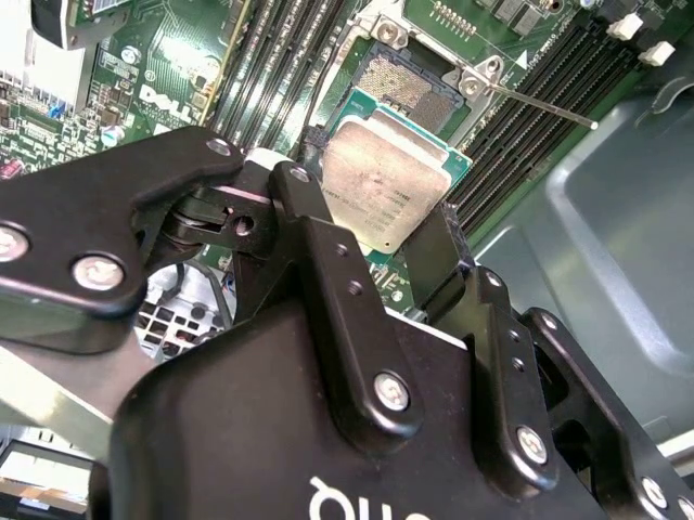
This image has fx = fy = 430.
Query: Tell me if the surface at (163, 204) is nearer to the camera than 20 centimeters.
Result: Yep.
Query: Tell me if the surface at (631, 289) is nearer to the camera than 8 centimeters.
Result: Nope.
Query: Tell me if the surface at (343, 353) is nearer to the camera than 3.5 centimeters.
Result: Nope.
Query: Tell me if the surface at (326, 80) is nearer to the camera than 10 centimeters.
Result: Nope.
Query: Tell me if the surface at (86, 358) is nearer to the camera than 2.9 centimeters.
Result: Nope.
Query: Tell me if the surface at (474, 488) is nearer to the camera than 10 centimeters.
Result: Yep.
